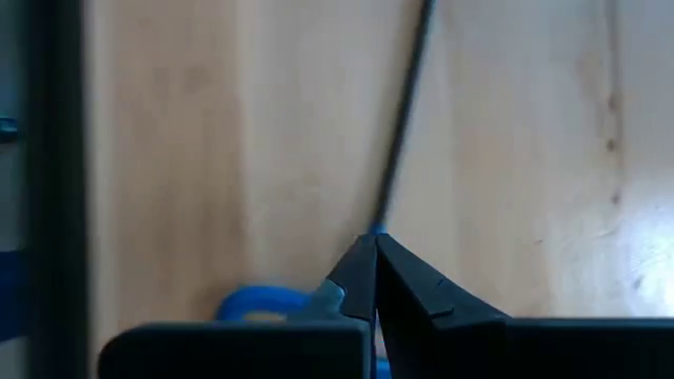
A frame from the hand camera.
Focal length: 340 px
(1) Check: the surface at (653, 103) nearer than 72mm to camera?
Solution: No
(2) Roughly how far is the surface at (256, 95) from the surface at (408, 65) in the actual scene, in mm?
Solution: 65mm
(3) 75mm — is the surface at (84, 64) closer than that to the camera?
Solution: No
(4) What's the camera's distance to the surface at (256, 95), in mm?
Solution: 133mm
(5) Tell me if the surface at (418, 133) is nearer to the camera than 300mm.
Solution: Yes
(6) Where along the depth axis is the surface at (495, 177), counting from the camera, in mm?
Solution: 153mm
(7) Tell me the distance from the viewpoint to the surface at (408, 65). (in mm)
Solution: 147mm
